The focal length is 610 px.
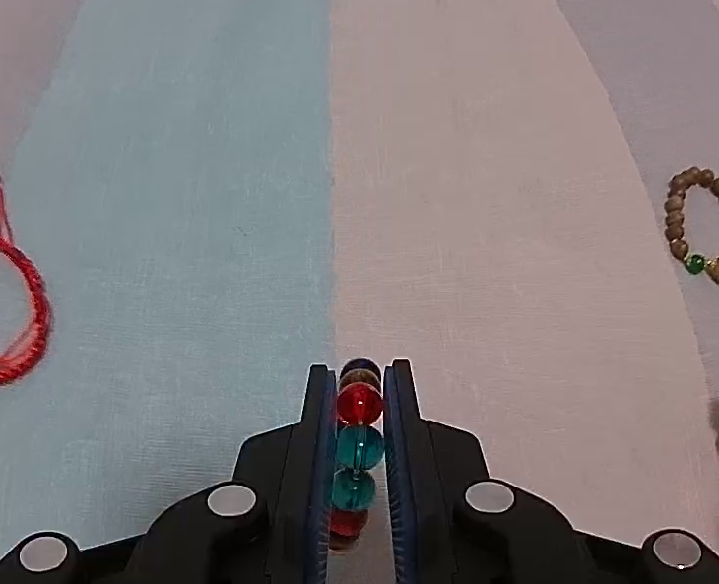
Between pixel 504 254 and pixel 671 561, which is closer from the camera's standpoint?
pixel 671 561

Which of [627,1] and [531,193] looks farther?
[627,1]

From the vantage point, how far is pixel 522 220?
0.825 ft

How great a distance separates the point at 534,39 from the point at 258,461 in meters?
0.301

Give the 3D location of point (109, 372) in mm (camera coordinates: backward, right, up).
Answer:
(-204, -89, -30)

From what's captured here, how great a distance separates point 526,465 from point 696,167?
179mm

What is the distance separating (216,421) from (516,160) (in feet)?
0.570

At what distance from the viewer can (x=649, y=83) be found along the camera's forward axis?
1.005 feet

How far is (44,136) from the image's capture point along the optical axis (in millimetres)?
251

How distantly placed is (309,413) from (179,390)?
113 mm

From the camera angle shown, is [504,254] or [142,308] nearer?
[142,308]

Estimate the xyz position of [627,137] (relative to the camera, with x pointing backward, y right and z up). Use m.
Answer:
(-0.283, 0.138, 0.077)

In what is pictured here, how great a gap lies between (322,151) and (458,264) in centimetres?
7.8

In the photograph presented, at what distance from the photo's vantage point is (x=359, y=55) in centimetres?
29.3

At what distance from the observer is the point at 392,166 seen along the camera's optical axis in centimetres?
26.0

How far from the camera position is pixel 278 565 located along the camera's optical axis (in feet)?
0.243

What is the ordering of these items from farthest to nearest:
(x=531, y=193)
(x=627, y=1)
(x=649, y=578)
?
(x=627, y=1), (x=531, y=193), (x=649, y=578)

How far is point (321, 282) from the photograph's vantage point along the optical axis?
0.230 m

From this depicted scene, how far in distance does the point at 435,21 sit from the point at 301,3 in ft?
0.249

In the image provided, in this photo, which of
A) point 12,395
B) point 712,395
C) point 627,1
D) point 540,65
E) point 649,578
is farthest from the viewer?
point 627,1

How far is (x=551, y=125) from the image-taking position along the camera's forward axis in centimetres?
28.1

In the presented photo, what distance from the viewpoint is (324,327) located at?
0.725 feet

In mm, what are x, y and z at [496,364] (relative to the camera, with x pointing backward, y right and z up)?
(-220, 51, -27)
